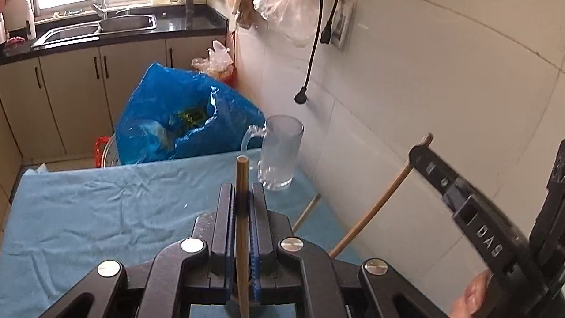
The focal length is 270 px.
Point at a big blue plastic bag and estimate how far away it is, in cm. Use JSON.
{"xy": [179, 113], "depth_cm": 90.4}
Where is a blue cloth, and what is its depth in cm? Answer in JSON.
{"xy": [73, 221], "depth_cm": 44.9}
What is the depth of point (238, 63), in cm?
134.6
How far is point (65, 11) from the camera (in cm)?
157.5
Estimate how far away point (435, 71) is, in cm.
37.5
